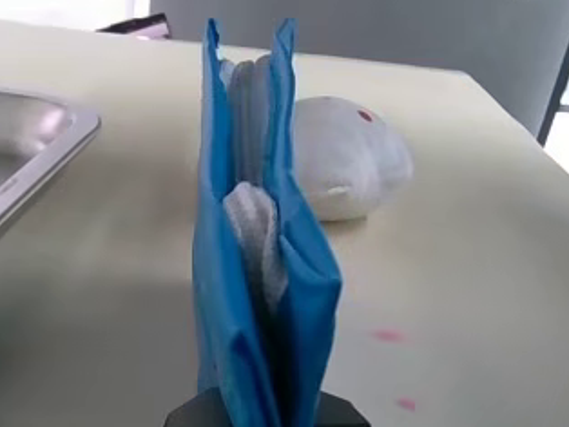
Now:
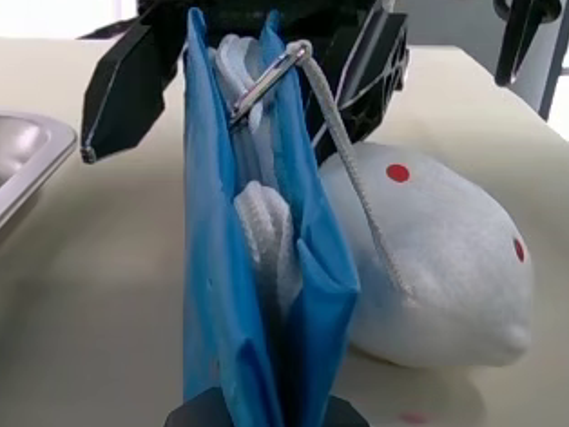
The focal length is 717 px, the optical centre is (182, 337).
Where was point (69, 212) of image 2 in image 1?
[88, 193]
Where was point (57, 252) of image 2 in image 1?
[75, 229]
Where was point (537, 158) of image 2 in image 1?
[534, 181]
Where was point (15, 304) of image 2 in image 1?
[35, 273]
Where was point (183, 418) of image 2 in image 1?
on the gripper
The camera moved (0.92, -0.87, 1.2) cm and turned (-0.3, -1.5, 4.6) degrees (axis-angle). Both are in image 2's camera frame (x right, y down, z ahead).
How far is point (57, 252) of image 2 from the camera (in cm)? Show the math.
Match in image 1: (75, 229)
Lens distortion: small
Without the rotation = (75, 229) rotated by (0.3, 1.5, -4.6) degrees = (86, 234)
Parallax in x = 86 - 57 = 29 px
Pixels from centre = 86 - 182 = -96 px
Depth = (focal length * move right - pixels from centre * move ahead) / parallax = (717 * 0.92 - (-96) * 1.2) / 29 = (659.64 - (-115.2)) / 29 = 774.84 / 29 = 26.7 cm
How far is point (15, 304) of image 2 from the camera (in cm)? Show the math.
Match in image 1: (35, 273)
Lens distortion: small
Without the rotation = (35, 273) rotated by (0.3, 1.5, -4.6) degrees = (50, 281)
Parallax in x = 50 - 15 = 35 px
Pixels from centre = 50 - 182 = -132 px
Depth = (focal length * move right - pixels from centre * move ahead) / parallax = (717 * 0.92 - (-132) * 1.2) / 35 = (659.64 - (-158.4)) / 35 = 818.04 / 35 = 23.4 cm
